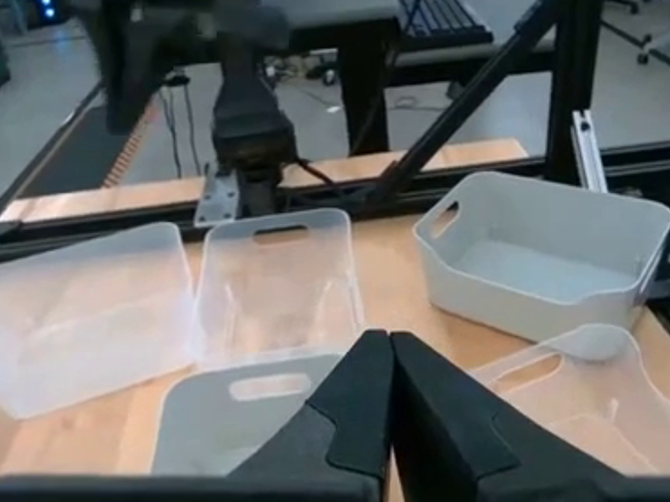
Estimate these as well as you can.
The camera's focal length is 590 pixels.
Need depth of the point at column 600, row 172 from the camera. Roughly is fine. 63 cm
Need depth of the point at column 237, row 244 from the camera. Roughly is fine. 60 cm
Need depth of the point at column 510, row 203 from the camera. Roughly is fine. 59 cm
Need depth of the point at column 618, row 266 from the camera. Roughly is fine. 55 cm
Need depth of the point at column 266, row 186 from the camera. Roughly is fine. 68 cm
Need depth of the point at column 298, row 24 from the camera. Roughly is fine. 99 cm
